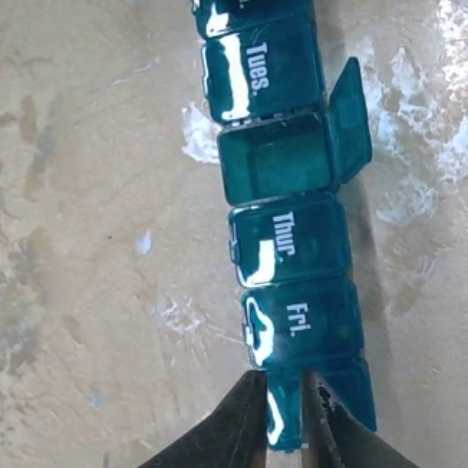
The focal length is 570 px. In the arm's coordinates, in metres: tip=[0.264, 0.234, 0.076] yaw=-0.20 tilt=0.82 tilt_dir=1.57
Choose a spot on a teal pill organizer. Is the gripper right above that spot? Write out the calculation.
Teal pill organizer: pixel (293, 144)
Spot straight below the gripper: (310, 358)
Offset right in the image ≈ -0.005 m
Offset up in the image ≈ 0.071 m
Image right, in the arm's axes = (cos(yaw), sin(yaw)) = (cos(-0.20), sin(-0.20)) = (0.980, -0.199)
Image up, in the arm's axes = (-sin(yaw), cos(yaw)) = (0.199, 0.980)
Move = offset right × image right + offset up × image up = -0.005 × (0.980, -0.199) + 0.071 × (0.199, 0.980) = (0.009, 0.071) m
New position = tip + move = (0.264, 0.234) + (0.009, 0.071) = (0.273, 0.305) m
Distance to move = √(0.009² + 0.071²) = 0.072 m
Lined up (within 0.02 m)? 0.072 ≥ 0.02, so no
